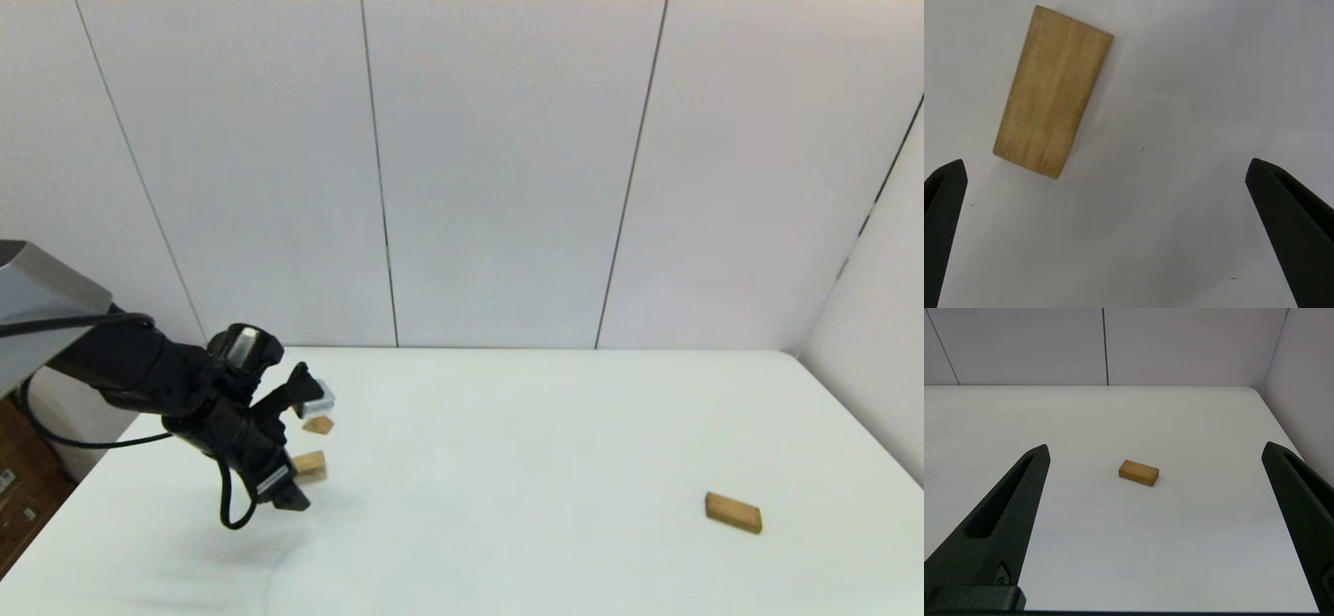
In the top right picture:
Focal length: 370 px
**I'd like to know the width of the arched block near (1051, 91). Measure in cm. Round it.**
about 3 cm

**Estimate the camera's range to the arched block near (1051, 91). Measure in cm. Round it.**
about 14 cm

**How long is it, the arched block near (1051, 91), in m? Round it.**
about 0.06 m

